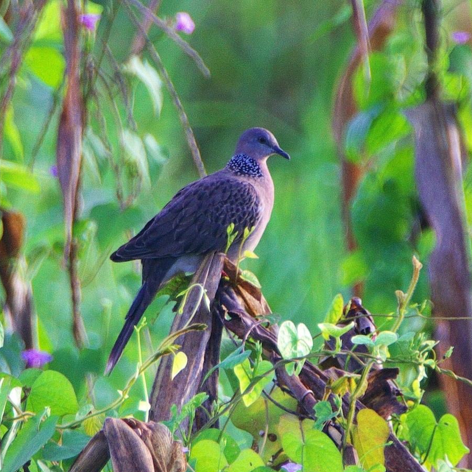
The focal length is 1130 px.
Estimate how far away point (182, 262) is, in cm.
137.7
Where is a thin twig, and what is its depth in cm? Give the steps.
Position in the image: (173, 96)
Opposite edges: (129, 0), (206, 174)
Size in the image = √((206 − 129)² + (174 − 0)²) = 190 px
Real size ≈ 17.6 cm
Depth = focal length × real size ÷ size in the image = 1130 × 17.6 ÷ 190 = 104.7 cm
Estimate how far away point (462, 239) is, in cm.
113.0
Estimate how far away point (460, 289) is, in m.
1.12
